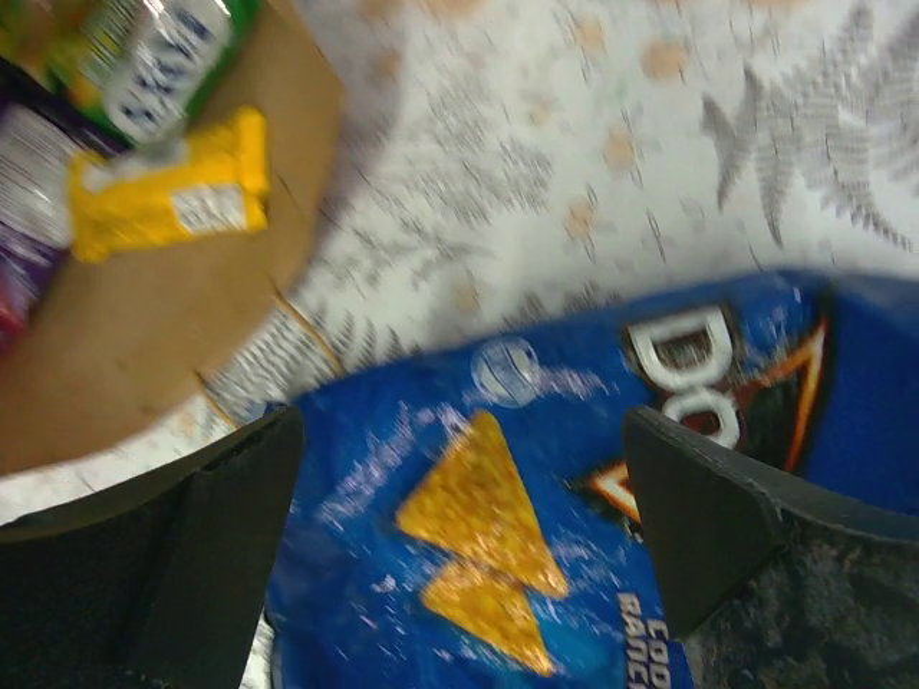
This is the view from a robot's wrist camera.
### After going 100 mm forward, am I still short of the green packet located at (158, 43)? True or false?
True

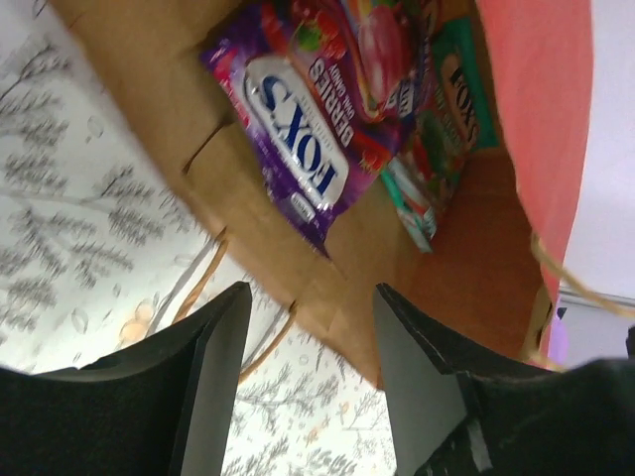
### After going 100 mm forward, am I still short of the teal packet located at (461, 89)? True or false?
True

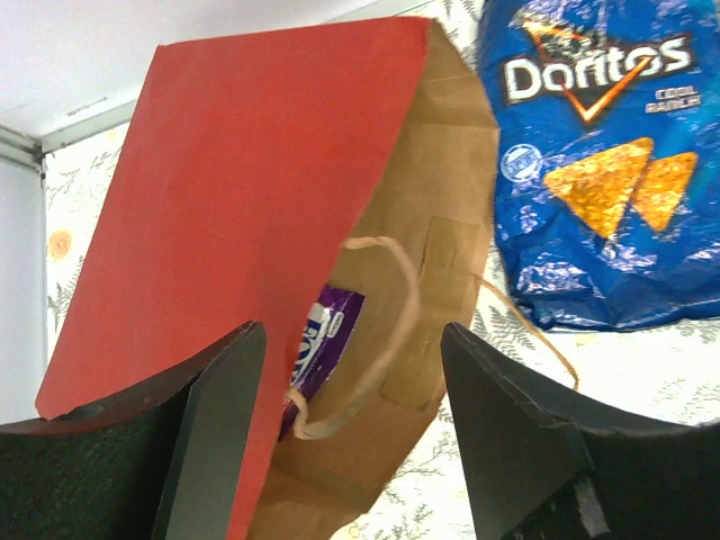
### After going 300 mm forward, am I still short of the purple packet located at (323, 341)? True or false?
False

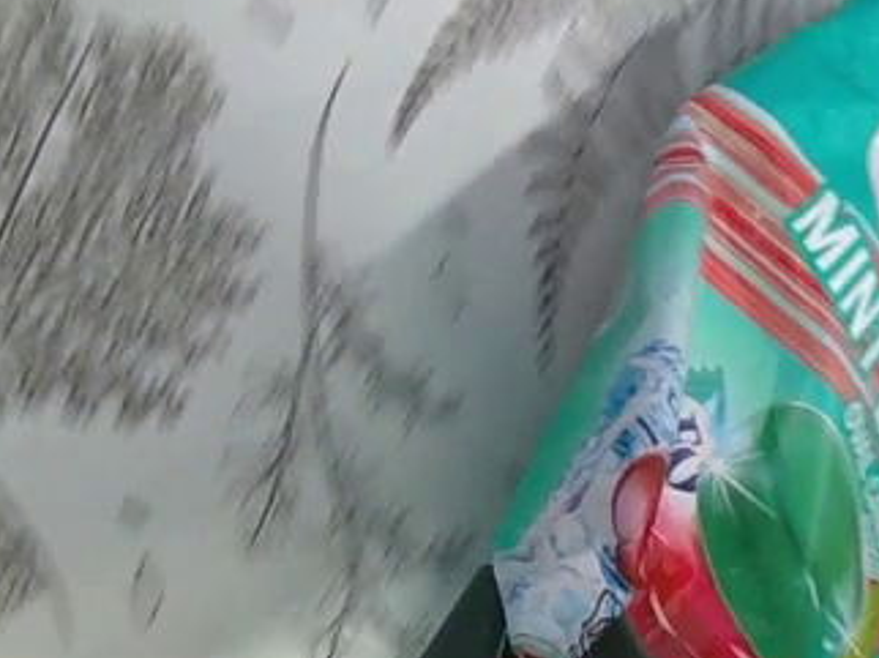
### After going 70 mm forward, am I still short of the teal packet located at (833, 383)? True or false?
False

